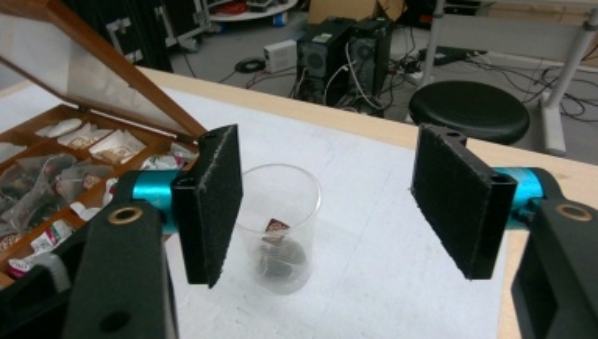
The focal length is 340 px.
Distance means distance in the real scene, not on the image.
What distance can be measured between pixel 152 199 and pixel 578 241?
0.290ft

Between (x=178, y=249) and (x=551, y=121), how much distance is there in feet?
5.681

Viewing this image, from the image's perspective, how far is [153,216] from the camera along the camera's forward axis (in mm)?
71

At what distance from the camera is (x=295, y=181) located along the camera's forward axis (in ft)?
0.877

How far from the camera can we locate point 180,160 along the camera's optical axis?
353 mm

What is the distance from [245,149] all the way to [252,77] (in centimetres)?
182.4

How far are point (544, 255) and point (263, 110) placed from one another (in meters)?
0.490

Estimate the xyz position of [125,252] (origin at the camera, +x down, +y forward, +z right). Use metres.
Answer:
(0.015, 0.061, -0.031)

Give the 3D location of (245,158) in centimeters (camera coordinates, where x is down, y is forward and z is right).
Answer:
(-1.4, 42.8, -6.7)

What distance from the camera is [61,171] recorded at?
355mm

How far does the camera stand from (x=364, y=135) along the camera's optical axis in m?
0.472

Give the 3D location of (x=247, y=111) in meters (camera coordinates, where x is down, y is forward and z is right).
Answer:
(-0.087, 0.513, -0.078)

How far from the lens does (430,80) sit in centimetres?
175.0

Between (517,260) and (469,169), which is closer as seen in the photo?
(469,169)

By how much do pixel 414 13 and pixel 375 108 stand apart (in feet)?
4.470

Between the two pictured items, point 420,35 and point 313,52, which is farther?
point 420,35

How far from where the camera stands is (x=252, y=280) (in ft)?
0.973

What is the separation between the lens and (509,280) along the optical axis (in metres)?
0.283

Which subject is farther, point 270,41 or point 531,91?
point 270,41

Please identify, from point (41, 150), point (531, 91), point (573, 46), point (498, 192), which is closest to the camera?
point (498, 192)

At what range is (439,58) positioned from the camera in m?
2.104

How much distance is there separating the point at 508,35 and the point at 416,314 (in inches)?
64.93

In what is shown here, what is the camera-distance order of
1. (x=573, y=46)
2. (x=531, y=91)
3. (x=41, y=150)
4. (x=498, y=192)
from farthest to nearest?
(x=531, y=91), (x=573, y=46), (x=41, y=150), (x=498, y=192)
